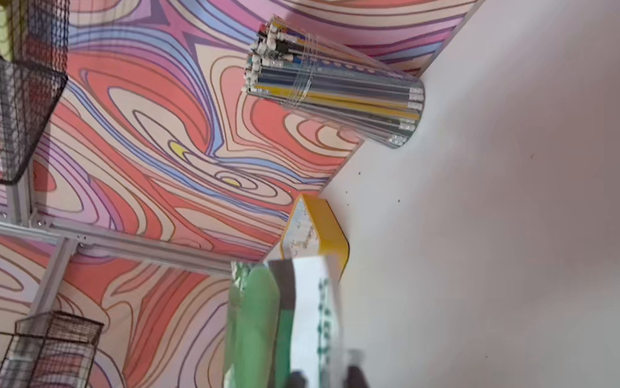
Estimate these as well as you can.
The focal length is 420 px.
**Question:** How far from the camera would you say the point at (13, 223) is? No need to be exact.
**Answer:** 79cm

**Question:** By how much does the camera's distance to the point at (252, 13) exceed its distance to the point at (552, 154)? No need to be exact.
**Answer:** 18cm

**Question:** Which is closer: the point at (338, 164), the point at (42, 62)?
**Answer:** the point at (42, 62)

**Question:** What's the range from the camera to the point at (381, 275)? No need to be exact.
**Answer:** 47cm

**Question:** distance from camera to the point at (378, 170)? No need to be exact.
**Answer:** 53cm

**Question:** Tell me the distance between the point at (381, 275) and the point at (252, 13). No need to be exact.
**Answer:** 32cm

